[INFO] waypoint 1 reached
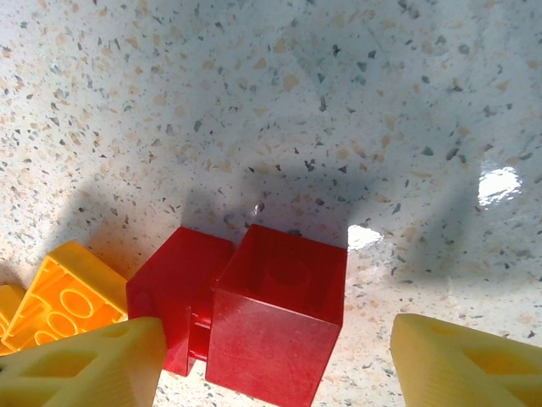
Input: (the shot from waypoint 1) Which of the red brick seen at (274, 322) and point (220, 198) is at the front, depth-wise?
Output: red brick seen at (274, 322)
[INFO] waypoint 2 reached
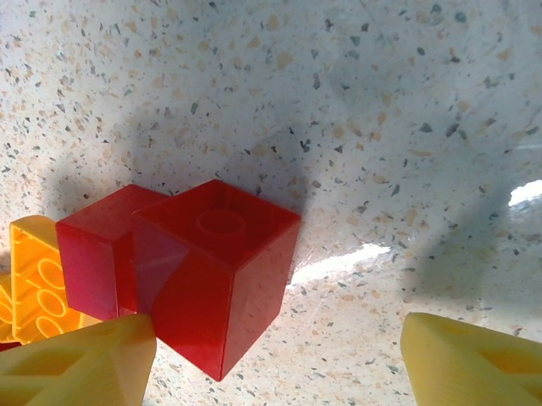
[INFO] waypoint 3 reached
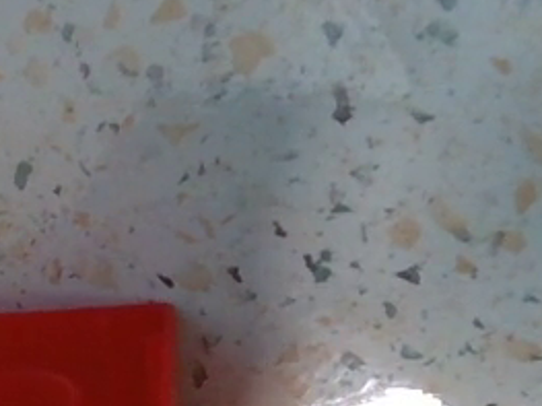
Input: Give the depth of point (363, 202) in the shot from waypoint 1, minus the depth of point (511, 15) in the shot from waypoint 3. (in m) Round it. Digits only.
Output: 0.02
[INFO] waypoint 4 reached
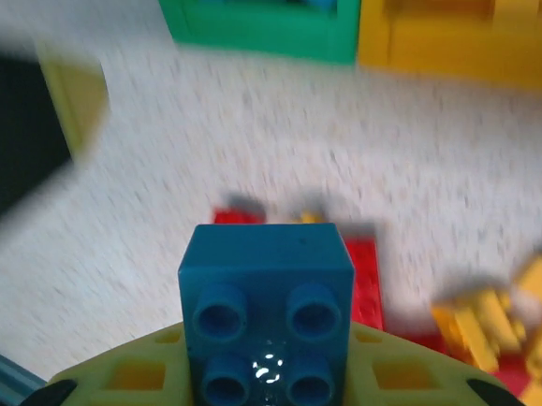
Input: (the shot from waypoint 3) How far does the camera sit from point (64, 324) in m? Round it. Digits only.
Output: 0.09
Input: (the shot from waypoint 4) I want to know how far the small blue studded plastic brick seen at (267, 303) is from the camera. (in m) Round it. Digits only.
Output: 0.07
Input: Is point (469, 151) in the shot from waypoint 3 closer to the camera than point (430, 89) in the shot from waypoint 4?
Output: Yes.
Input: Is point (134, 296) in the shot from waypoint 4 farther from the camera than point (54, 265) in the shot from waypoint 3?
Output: Yes.
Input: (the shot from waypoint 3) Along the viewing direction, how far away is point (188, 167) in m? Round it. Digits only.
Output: 0.08
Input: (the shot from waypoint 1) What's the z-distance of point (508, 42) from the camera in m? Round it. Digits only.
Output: 0.07
